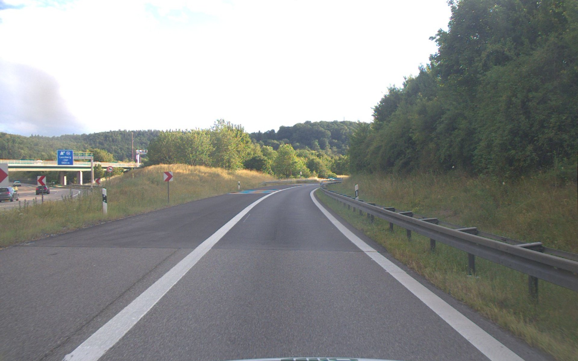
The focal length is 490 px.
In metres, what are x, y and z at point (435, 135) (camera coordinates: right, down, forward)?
(6.19, -1.75, 21.18)

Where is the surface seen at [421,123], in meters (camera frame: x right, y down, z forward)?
(6.55, -2.67, 24.97)

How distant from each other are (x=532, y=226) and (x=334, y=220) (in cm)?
712

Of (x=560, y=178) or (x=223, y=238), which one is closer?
(x=223, y=238)

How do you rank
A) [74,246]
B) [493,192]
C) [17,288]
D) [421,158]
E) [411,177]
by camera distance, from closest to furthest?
[17,288] → [74,246] → [493,192] → [421,158] → [411,177]

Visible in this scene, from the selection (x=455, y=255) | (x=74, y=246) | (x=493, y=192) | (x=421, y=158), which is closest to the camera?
(x=455, y=255)

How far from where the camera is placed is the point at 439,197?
64.5 ft

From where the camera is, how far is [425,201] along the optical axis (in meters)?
21.1

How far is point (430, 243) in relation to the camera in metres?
10.9

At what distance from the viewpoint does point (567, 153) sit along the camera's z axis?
51.1 ft

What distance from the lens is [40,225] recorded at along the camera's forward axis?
13723 mm

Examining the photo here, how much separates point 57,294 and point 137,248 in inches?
161

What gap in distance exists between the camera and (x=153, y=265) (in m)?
8.43

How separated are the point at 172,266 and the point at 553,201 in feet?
33.7

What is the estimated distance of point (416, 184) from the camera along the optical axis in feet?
82.8

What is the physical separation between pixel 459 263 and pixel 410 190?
16946 mm

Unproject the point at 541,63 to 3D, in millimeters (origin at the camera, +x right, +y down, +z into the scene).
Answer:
(8309, -3628, 16285)

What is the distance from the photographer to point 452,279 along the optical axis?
23.9 feet

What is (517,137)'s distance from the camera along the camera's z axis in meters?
16.3

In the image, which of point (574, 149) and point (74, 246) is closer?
point (74, 246)

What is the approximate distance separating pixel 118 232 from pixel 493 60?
1563 cm

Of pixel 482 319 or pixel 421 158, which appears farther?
pixel 421 158

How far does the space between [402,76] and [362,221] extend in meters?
40.5
